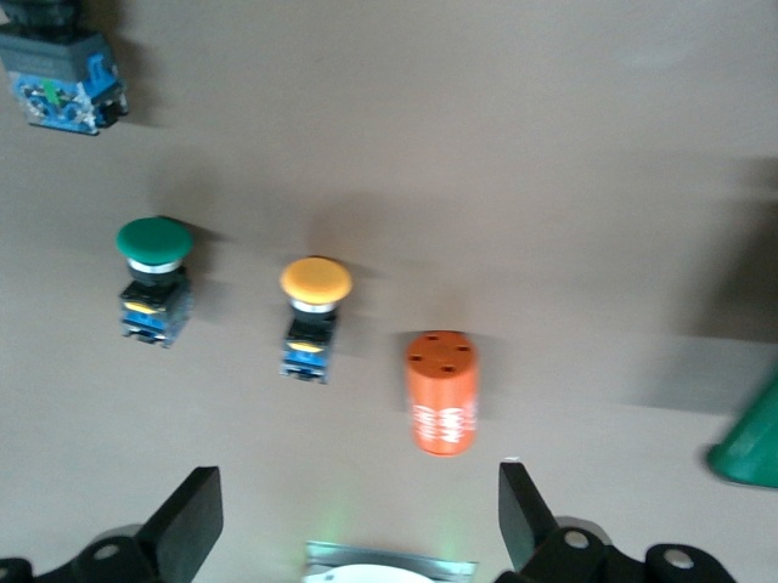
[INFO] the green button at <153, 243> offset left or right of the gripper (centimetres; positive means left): +12.6
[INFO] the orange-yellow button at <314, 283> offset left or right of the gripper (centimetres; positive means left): +3.5
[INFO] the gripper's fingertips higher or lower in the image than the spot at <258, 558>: higher
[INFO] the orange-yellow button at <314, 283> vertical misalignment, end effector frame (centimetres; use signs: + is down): -6.0
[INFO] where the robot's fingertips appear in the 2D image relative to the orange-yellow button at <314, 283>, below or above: below
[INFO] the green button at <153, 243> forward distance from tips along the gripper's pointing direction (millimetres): 109
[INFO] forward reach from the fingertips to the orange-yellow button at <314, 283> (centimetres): 11.3
